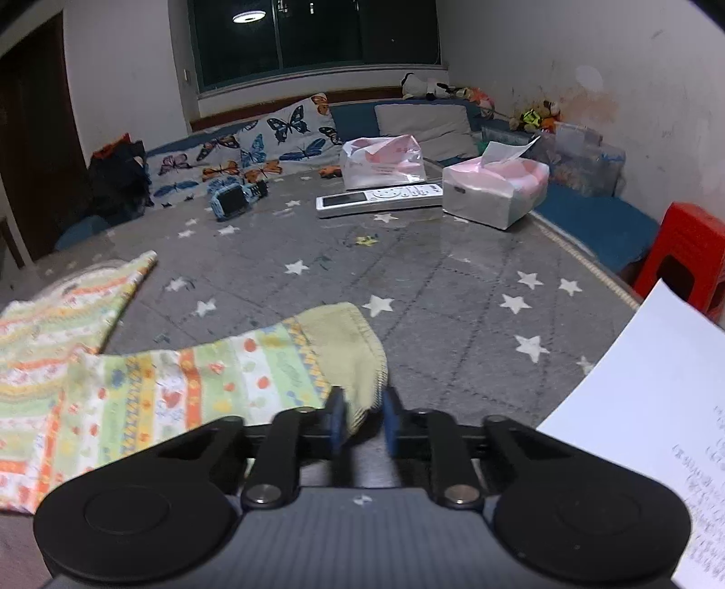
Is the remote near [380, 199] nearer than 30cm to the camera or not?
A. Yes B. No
B. No
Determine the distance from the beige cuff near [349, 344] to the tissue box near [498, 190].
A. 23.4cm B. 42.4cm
A. 23.4cm
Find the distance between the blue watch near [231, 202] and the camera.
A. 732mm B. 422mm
B. 422mm
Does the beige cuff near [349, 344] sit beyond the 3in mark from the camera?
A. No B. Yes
B. Yes
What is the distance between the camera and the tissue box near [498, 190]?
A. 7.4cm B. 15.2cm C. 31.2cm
C. 31.2cm
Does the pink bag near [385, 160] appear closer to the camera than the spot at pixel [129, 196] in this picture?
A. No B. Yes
B. Yes
